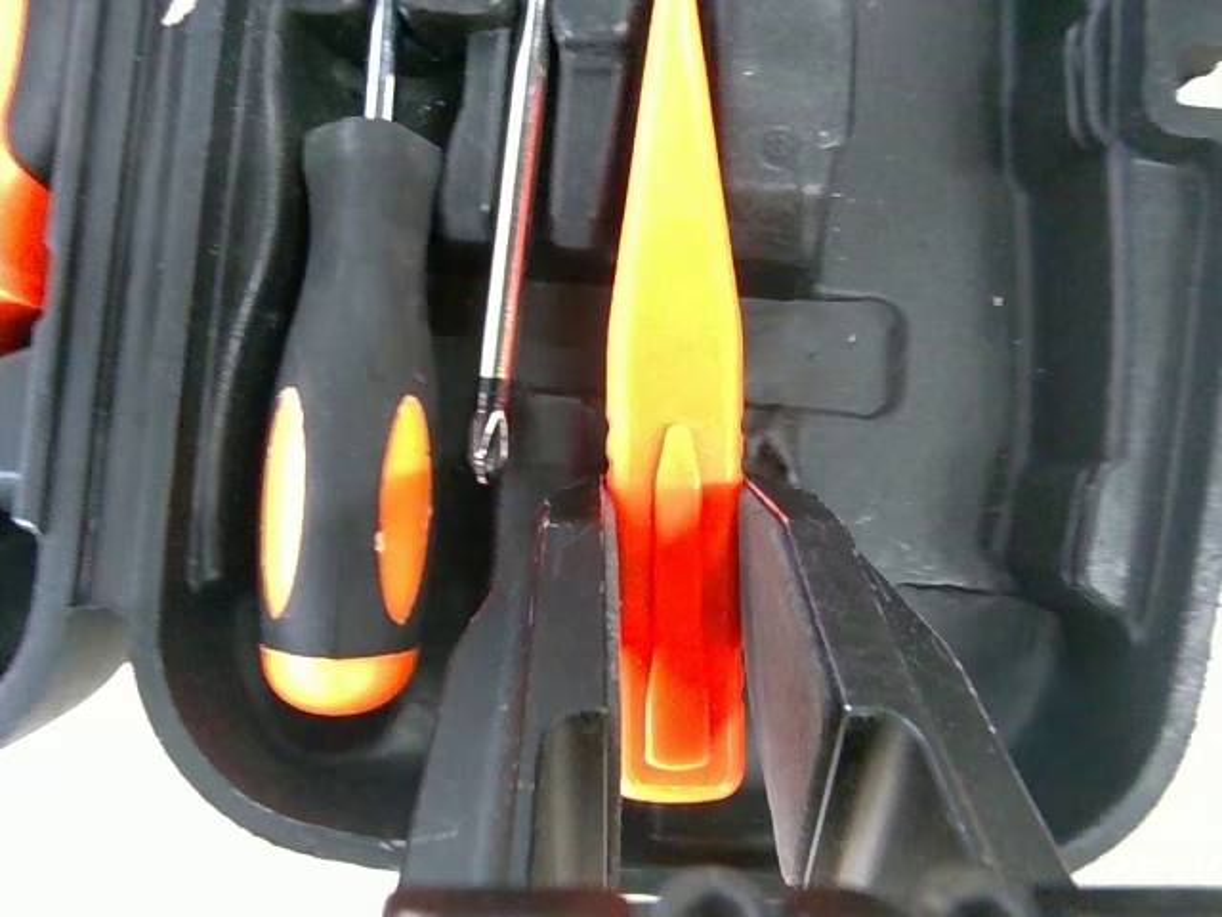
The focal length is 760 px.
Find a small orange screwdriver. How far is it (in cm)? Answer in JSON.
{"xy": [346, 520], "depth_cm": 9.7}
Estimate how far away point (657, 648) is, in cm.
9.3
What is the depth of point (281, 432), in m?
0.100
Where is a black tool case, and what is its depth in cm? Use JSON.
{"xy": [974, 190], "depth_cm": 11.8}
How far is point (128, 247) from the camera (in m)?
0.098
